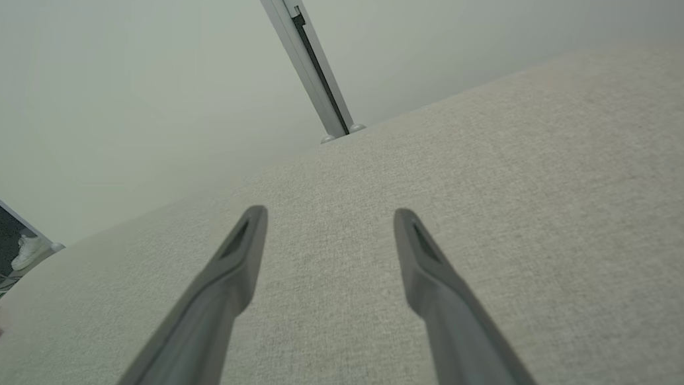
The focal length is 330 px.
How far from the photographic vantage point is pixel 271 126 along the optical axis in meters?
0.710

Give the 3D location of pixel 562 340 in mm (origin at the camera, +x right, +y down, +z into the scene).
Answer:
(104, 70, 150)

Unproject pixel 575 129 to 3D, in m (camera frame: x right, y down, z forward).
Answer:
(0.181, -0.049, 0.251)

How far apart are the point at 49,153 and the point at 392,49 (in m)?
0.859

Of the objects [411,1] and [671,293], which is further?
[411,1]

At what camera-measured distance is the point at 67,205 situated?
0.873 metres

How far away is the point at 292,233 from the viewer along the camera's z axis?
0.935 feet

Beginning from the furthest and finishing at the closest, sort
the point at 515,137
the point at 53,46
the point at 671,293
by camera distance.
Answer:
the point at 53,46, the point at 515,137, the point at 671,293

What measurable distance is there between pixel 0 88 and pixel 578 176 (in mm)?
1063

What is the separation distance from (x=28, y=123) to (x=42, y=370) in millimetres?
722

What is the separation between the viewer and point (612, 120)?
24.5 centimetres

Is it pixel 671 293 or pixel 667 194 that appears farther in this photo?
pixel 667 194

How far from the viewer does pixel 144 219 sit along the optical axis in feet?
1.594

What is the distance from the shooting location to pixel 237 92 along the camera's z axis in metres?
0.668

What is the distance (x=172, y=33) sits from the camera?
1.999ft

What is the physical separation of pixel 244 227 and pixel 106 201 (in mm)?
982

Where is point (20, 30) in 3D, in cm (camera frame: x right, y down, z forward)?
(-64.9, -32.9, 61.0)

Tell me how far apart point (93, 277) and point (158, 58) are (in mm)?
453

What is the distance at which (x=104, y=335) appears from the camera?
0.932 ft

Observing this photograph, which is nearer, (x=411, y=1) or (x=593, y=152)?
(x=593, y=152)

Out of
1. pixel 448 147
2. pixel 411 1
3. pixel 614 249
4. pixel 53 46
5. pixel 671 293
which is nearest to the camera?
pixel 671 293

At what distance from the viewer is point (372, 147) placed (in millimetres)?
363

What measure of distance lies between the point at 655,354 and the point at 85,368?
0.386 meters
